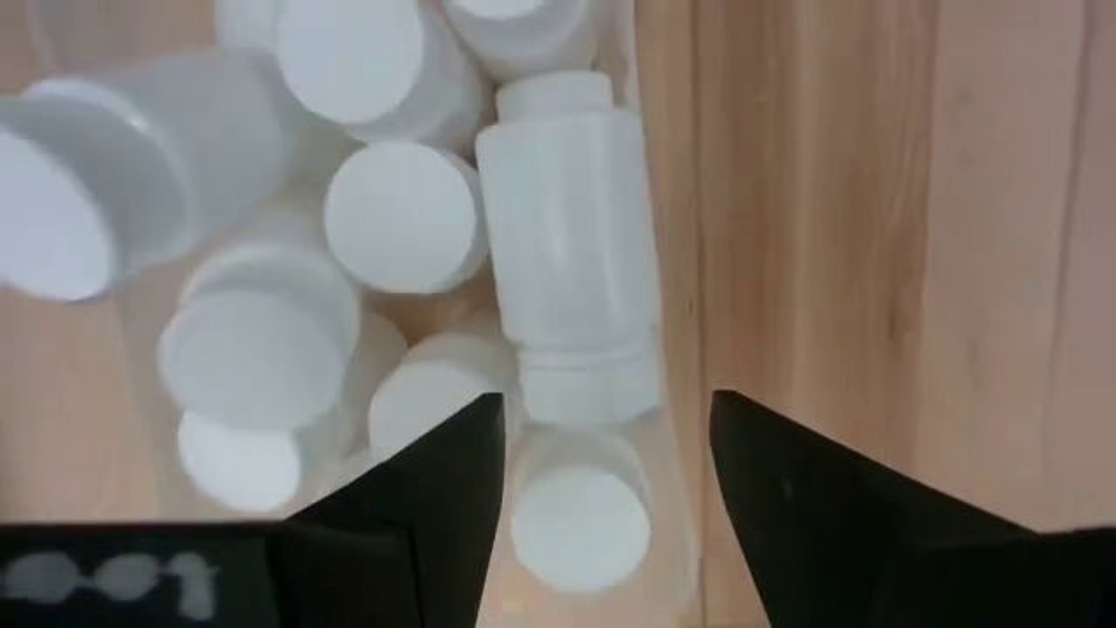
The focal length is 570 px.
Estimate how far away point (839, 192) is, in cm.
19.1
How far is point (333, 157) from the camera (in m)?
0.149
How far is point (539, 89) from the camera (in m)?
0.146
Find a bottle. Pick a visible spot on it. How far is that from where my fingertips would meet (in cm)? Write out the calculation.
Where the fingertips would meet: at (614, 418), depth ~ 11.0 cm
Bottle: at (560, 154), depth ~ 12.5 cm
Ahead = object depth - fingertip depth = 12.5 - 11.0 = 1.5 cm
Right of the fingertips ~ -1.0 cm
Down from the fingertips ~ -5.5 cm
Distance = sqrt(ahead**2 + right**2 + down**2) = sqrt(1.5**2 + (-1.0)**2 + (-5.5)**2) = 5.8 cm
